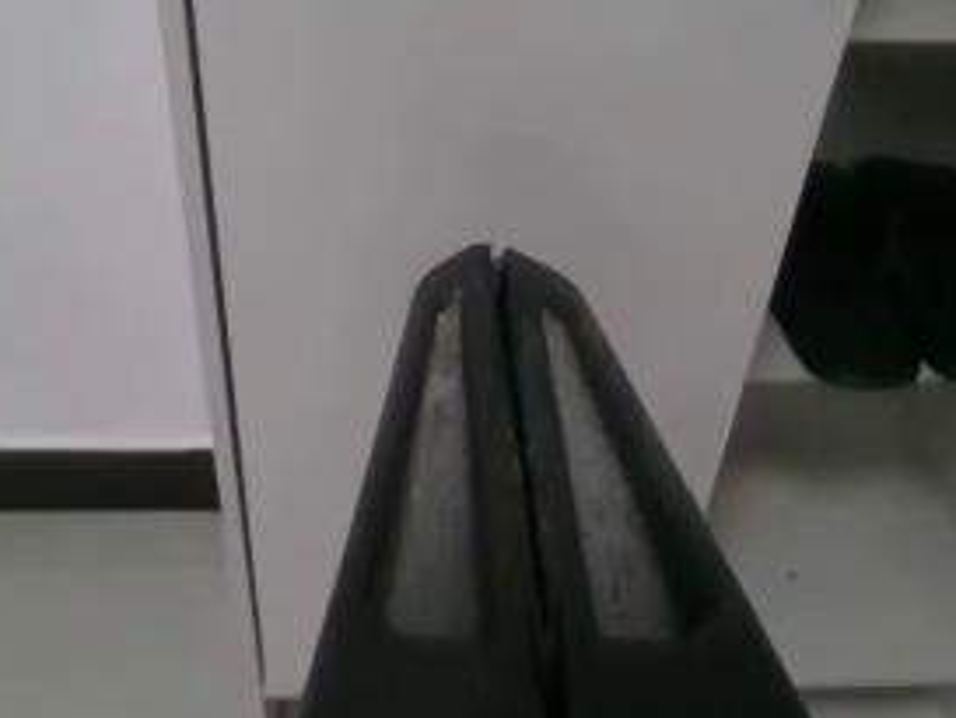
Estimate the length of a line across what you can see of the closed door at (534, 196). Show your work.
True size ≈ 23.4 cm
Endpoints: (211, 196), (796, 196)
Size in the image = 796 − 211 = 585 px
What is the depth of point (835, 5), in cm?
41.3
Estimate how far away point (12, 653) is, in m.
0.871
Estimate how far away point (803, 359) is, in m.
0.629
